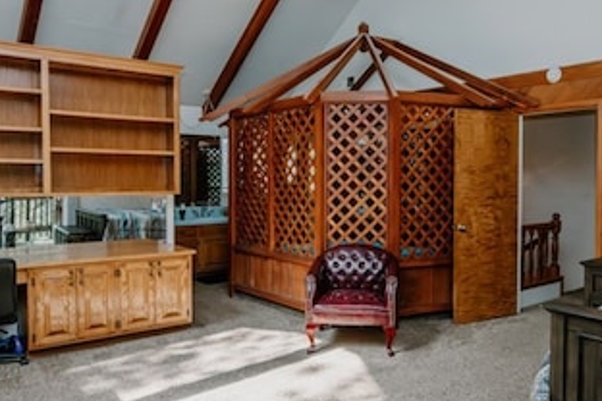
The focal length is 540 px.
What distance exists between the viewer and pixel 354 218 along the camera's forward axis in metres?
5.34

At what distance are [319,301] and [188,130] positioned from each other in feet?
15.6

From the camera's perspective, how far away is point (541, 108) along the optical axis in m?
5.35

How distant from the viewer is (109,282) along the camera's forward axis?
4.55 meters

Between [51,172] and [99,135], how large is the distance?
1.86 ft

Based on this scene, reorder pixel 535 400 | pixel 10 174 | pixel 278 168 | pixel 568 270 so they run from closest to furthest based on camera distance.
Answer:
pixel 535 400 → pixel 10 174 → pixel 278 168 → pixel 568 270

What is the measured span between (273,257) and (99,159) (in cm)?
199

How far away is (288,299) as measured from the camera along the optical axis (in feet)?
18.5

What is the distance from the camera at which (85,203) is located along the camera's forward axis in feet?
20.0

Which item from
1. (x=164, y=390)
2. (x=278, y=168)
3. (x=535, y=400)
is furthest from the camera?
(x=278, y=168)

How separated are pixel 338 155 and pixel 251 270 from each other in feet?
5.95

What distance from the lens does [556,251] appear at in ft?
21.9

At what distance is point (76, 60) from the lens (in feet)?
15.5

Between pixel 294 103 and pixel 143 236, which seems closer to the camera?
pixel 294 103

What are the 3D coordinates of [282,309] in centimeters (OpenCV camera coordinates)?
(-17, 115, 572)

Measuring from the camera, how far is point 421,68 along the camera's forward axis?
18.7ft

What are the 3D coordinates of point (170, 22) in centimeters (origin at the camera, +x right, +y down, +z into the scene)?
(-155, -216, 671)

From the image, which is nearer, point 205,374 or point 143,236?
point 205,374

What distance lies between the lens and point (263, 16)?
22.7ft

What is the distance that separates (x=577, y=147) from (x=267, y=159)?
13.7 ft

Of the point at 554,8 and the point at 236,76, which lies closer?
the point at 554,8

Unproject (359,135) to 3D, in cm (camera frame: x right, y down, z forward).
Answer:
(59, -63, 529)

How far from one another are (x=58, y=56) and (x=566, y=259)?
6.39 m
